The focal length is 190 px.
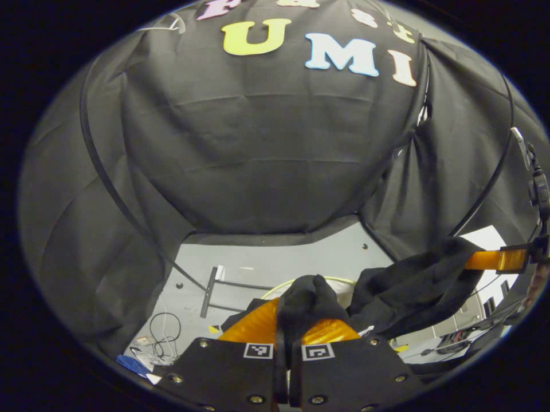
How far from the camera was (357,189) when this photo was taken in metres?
1.024

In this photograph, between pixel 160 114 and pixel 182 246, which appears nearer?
pixel 160 114

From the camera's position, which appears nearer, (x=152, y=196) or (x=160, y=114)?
(x=160, y=114)

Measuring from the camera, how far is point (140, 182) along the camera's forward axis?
0.765m

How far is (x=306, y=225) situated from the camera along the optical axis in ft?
3.968

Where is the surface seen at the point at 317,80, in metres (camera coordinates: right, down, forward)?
(0.176, -0.636, 0.616)

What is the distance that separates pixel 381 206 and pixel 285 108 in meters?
0.930

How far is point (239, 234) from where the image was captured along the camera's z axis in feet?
3.909

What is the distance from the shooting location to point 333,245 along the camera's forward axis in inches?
44.31

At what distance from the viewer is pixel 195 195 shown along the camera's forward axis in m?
0.981

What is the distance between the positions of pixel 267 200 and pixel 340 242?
0.581 m

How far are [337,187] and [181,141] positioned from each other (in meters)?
0.892

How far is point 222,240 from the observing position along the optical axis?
3.725 feet

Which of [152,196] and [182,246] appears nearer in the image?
[152,196]

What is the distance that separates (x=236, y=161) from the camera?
0.868 m

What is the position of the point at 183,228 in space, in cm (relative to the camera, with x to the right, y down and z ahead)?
(-59.8, 16.0, 107.8)

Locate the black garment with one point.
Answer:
(415, 288)

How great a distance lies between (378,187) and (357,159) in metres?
0.361
